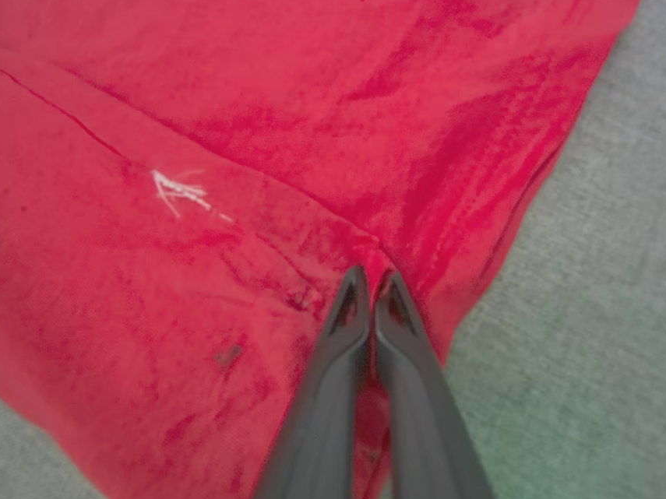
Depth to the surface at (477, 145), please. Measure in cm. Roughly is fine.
10
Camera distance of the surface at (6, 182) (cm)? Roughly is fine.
12
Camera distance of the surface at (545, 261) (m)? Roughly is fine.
0.10
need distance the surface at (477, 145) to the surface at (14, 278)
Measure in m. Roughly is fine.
0.14
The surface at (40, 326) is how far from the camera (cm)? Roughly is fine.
11
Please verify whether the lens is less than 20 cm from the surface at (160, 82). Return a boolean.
True
